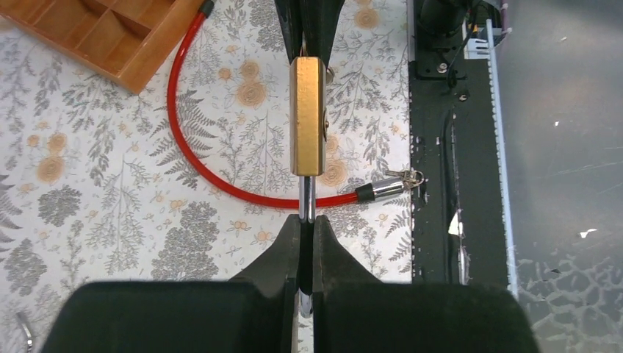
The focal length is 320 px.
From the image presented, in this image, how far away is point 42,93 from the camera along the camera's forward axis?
19.36 inches

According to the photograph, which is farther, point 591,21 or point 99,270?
point 591,21

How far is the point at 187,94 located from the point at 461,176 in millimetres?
415

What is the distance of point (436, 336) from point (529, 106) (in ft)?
1.733

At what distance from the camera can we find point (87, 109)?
48.1 centimetres

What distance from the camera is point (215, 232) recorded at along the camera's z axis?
425mm

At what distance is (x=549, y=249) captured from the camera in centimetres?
39.9

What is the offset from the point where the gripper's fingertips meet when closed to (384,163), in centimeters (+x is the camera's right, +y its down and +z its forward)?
(10.2, -4.1, 29.0)

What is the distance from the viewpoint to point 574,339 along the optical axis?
372 mm

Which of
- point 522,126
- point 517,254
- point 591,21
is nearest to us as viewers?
point 517,254

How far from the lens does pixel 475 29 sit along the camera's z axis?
0.485 m

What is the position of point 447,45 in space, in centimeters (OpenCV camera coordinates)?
(20.0, -19.9, 46.7)

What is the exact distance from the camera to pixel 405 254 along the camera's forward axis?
40.7 cm

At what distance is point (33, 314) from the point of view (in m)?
0.408

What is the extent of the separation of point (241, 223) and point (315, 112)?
332mm

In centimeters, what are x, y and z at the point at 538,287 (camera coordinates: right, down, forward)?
(28.1, 13.4, 38.8)

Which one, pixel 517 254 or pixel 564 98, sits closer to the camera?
pixel 517 254

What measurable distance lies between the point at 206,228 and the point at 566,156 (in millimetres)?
501

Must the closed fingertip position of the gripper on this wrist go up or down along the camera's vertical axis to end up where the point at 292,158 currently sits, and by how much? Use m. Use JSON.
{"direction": "up", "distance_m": 0.027}

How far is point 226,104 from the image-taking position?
47.3 centimetres

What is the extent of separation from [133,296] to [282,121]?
44.1cm

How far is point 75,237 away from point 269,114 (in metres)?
0.320

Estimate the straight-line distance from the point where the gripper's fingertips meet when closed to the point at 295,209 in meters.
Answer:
0.280

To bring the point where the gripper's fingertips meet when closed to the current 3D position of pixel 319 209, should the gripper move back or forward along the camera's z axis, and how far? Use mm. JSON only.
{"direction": "forward", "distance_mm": 276}

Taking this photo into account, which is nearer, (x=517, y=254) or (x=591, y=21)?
(x=517, y=254)

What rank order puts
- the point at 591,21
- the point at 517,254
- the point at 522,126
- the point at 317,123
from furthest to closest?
1. the point at 591,21
2. the point at 522,126
3. the point at 517,254
4. the point at 317,123

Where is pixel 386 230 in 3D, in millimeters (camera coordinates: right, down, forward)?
(97, 67, 416)
